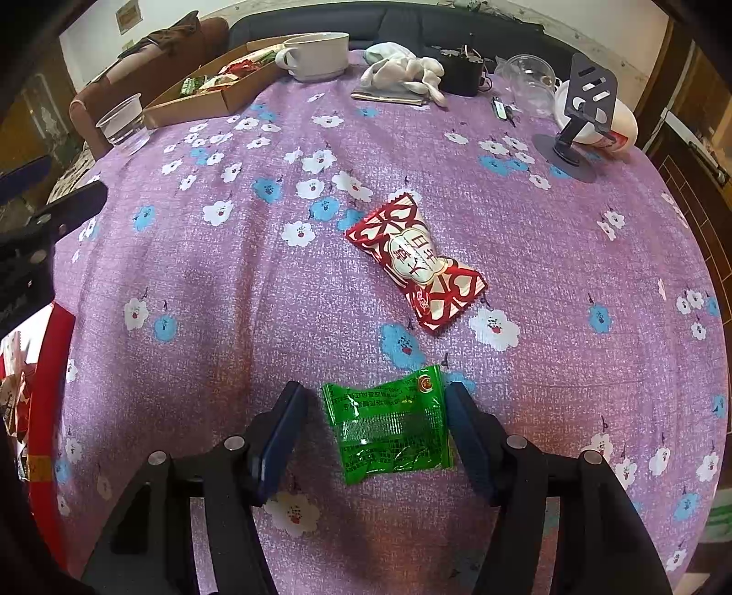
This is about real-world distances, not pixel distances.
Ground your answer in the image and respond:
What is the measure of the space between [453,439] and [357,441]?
39 mm

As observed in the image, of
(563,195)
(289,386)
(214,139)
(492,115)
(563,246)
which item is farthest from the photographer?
(492,115)

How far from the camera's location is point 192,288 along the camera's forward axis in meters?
0.140

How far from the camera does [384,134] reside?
19.9 centimetres

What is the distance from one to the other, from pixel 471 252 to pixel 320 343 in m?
0.096

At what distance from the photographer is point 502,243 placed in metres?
0.157

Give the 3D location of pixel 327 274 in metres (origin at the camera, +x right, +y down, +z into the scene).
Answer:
(-0.023, -0.021, 0.143)

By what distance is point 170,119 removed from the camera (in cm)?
23.5

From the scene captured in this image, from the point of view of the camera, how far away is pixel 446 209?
6.44 inches

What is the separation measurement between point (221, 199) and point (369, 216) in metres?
0.112

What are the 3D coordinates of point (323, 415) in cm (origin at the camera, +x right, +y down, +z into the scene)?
(-2.2, 4.4, 11.7)

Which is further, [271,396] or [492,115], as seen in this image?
[492,115]

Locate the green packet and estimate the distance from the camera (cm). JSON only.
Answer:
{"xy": [389, 427], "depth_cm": 10.8}

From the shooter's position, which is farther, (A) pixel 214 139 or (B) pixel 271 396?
(A) pixel 214 139

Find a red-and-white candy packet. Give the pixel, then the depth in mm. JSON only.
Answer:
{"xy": [417, 261], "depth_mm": 128}

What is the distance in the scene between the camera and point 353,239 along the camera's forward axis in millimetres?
140

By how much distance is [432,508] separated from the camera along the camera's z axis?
100 millimetres

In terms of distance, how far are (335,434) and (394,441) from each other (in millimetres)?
24

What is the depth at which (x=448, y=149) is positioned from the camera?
0.642 feet
